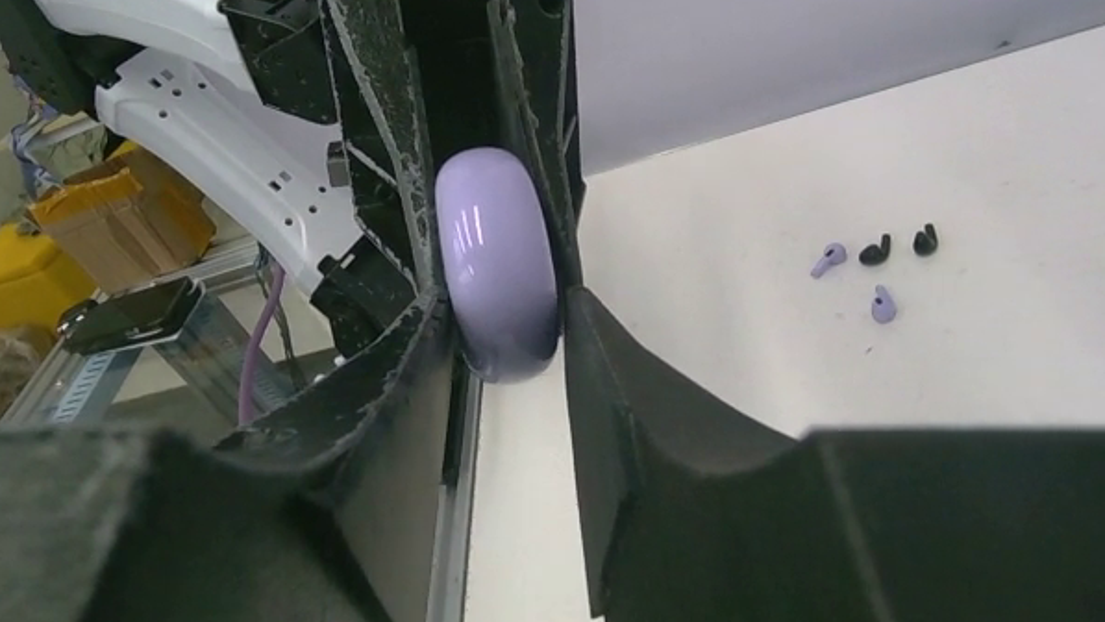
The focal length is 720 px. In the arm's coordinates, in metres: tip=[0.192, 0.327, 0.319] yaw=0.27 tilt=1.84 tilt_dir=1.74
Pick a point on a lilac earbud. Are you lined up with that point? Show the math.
Lilac earbud: at (835, 254)
Where the gripper would land if lowered straight down: (508, 299)
Gap right in the image ≈ 0.140 m
Gap up in the image ≈ 0.303 m
Image right, in the arm's axes = (cos(yaw), sin(yaw)) = (cos(0.27), sin(0.27)) = (0.964, 0.267)
Image up, in the arm's axes = (-sin(yaw), cos(yaw)) = (-0.267, 0.964)
Move = gap right * image right + gap up * image up = 0.140 * (0.964, 0.267) + 0.303 * (-0.267, 0.964) = (0.054, 0.329) m
New position = tip + move = (0.192, 0.327) + (0.054, 0.329) = (0.246, 0.656) m
Length of the move = sqrt(0.054^2 + 0.329^2) = 0.333 m
Lined up (within 0.02 m)? 0.333 >= 0.02, so no
